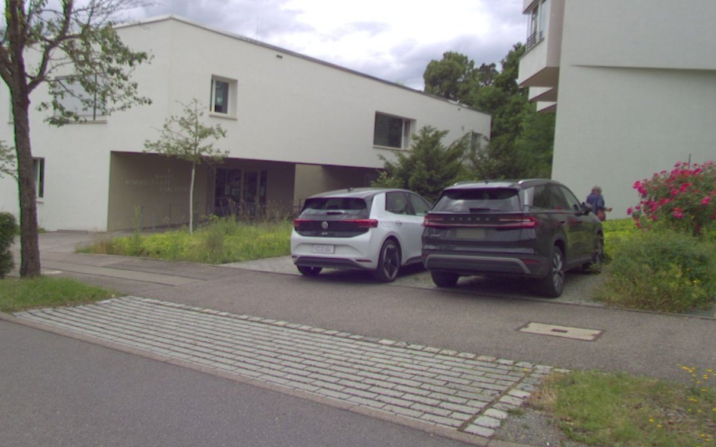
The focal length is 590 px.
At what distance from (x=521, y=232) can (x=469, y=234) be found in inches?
27.0

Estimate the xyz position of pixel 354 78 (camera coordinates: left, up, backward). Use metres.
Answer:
(0.24, 7.07, -29.36)

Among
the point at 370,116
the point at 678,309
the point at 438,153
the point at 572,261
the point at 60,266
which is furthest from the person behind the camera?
the point at 370,116

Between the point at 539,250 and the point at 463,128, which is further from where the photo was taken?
the point at 463,128

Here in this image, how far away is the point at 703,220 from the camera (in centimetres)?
1023

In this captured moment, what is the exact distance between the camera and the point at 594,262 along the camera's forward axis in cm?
1064

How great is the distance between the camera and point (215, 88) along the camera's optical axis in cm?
2185

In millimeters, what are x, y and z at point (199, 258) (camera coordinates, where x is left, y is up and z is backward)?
(3436, -728, -12523)

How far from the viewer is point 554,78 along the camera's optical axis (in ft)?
68.2

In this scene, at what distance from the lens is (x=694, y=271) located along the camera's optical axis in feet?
26.9

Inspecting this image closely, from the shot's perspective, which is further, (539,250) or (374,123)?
(374,123)

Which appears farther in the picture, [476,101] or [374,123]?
[476,101]

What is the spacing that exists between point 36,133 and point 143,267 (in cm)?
1583

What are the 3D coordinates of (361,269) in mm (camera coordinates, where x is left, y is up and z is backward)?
(-40, -704, -9418)

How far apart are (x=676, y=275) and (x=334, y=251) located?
15.2 feet

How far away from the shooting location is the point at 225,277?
10902mm

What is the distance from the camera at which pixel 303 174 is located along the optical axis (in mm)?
39992

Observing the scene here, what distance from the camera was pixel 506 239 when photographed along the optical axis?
806 cm

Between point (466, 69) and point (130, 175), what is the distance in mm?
48736

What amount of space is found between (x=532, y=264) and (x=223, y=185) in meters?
30.1

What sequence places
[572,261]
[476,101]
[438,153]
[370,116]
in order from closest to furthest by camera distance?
[572,261]
[438,153]
[370,116]
[476,101]

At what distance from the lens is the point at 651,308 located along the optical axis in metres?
7.96

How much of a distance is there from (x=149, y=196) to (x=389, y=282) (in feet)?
53.6
